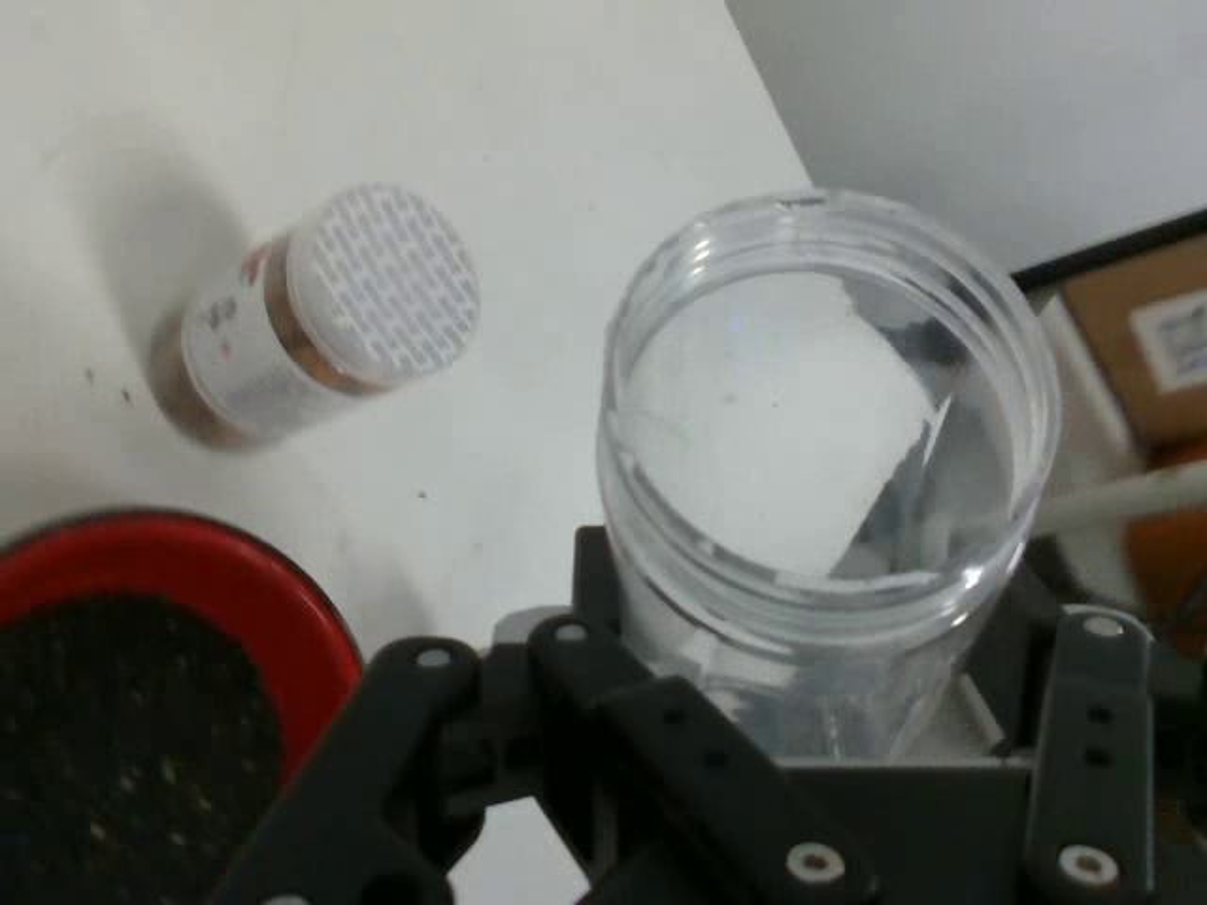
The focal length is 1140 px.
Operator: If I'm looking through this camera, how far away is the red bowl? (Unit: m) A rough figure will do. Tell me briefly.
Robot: Maybe 0.37 metres.
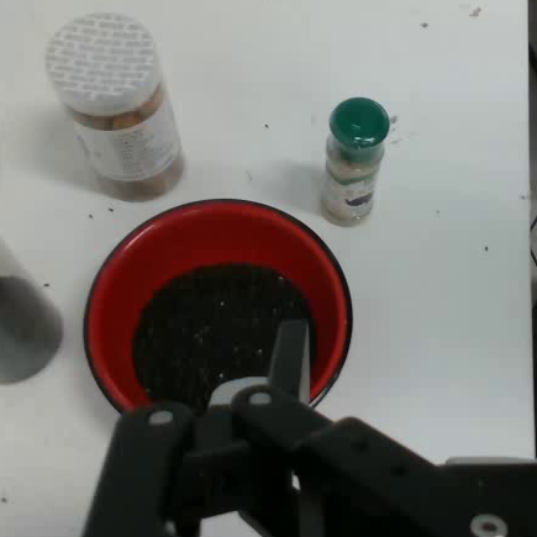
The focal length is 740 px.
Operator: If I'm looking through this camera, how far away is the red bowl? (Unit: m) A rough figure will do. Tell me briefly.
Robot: Maybe 0.48 metres.
